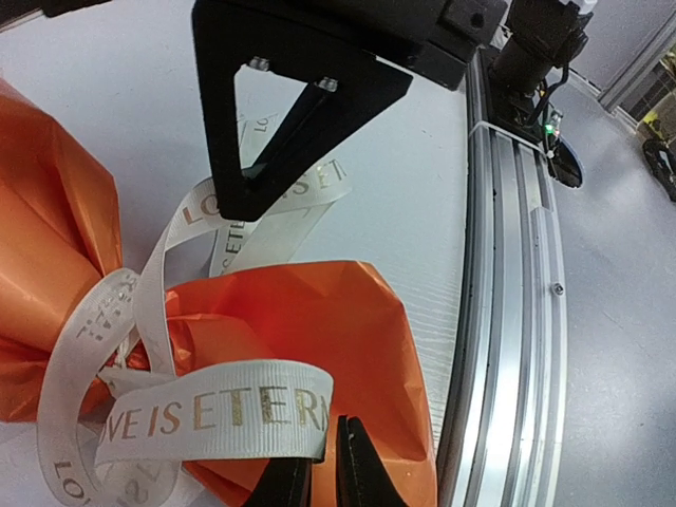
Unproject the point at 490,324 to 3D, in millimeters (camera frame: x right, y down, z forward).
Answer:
(113, 54, 230)

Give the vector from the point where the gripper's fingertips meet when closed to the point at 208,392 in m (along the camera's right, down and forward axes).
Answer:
(-0.029, -0.017, -0.015)

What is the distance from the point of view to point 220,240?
0.731 feet

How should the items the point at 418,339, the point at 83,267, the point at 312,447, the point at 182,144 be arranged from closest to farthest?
the point at 312,447, the point at 83,267, the point at 418,339, the point at 182,144

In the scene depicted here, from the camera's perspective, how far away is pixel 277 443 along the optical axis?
70mm

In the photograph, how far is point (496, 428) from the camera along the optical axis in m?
0.195

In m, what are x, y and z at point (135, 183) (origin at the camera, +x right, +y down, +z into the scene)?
(-0.137, -0.045, 0.228)

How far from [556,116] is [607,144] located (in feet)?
0.487

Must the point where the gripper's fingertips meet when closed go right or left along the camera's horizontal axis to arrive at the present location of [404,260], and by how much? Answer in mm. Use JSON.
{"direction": "right", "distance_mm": 53}

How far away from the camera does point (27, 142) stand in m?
0.138

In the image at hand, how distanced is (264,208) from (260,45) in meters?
0.063

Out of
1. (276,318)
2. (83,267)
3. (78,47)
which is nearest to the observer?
(83,267)

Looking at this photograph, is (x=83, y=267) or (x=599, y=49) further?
(x=599, y=49)

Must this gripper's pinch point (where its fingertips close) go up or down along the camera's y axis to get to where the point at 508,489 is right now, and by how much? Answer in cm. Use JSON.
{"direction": "down", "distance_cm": 10.5}

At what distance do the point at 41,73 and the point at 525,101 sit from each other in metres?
0.546

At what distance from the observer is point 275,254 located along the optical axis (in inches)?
7.06

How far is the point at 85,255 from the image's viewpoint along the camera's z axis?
0.142 metres

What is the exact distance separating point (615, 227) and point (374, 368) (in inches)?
14.30

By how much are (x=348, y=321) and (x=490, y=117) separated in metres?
0.291

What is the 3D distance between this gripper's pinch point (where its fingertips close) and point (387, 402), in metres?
0.051

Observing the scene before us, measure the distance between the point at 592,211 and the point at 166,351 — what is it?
1.348 feet

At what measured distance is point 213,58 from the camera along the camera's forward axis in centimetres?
7.9

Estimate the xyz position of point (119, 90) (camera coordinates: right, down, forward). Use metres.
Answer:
(-0.188, -0.141, 0.265)

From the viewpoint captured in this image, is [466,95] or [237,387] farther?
[466,95]

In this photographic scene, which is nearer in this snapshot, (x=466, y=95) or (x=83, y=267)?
(x=83, y=267)

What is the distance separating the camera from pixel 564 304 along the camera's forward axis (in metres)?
0.249

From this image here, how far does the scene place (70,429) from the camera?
10.4 cm
